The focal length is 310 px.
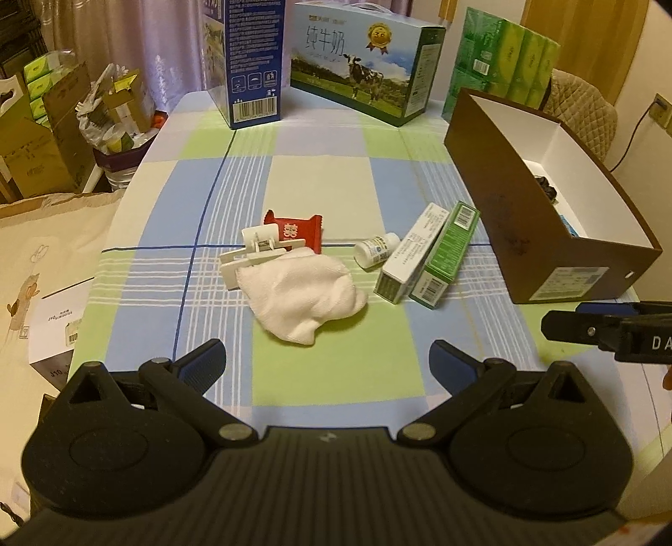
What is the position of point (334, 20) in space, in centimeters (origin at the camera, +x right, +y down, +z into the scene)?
(1.1, -45.2, 44.6)

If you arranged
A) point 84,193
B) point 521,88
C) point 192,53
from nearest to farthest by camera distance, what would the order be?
point 521,88, point 84,193, point 192,53

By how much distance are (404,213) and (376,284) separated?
13.3 centimetres

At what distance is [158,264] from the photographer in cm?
30.9

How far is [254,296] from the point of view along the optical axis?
249mm

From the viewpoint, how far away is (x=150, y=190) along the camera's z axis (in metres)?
0.378

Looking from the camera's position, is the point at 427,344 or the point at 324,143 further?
the point at 324,143

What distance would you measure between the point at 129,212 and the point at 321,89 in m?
0.448

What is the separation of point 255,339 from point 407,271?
0.153 meters

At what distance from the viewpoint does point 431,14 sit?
86.5cm

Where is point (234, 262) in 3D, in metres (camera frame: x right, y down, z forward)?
(-0.087, -0.004, 0.283)

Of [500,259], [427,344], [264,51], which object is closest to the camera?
[427,344]

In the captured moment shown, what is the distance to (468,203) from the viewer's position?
421 millimetres

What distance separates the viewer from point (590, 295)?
313 mm

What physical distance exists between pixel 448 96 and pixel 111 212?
893 mm

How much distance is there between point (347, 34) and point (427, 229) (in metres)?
0.410

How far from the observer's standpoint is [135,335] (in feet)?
0.841

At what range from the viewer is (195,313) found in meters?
0.281

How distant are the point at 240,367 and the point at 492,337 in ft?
0.820

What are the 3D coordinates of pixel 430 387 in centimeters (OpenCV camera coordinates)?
(9.1, 10.8, 25.5)

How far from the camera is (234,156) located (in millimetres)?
434

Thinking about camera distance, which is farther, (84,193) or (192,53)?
(192,53)
